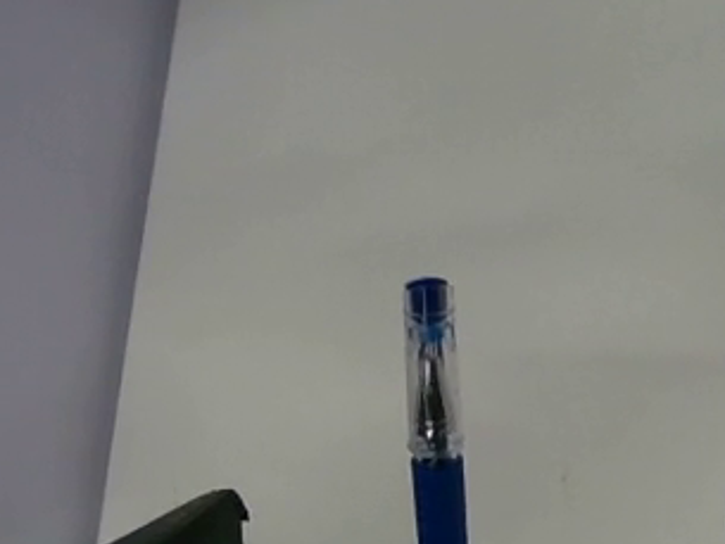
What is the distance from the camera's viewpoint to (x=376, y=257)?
0.509 metres

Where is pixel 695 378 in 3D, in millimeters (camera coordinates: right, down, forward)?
(125, 39, 338)

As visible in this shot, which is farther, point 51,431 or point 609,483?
point 51,431

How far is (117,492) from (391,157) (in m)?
0.336

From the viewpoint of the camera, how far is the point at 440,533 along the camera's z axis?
0.186 meters

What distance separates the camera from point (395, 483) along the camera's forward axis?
0.459 m

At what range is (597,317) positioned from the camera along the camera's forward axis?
0.382 meters

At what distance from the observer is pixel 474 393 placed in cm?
42.9

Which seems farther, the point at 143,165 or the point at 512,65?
the point at 143,165

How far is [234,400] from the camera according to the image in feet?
1.937

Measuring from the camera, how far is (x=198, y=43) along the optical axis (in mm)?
732

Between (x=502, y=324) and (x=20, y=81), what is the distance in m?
0.455

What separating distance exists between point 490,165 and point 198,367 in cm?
27.0

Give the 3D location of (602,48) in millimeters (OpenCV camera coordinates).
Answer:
(105, -98, 414)

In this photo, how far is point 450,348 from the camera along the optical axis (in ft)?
0.596

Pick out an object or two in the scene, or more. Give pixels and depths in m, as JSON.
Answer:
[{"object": "blue pen", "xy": [438, 492], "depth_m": 0.184}]

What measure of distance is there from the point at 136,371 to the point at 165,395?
50 mm

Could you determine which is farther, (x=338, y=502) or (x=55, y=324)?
(x=55, y=324)
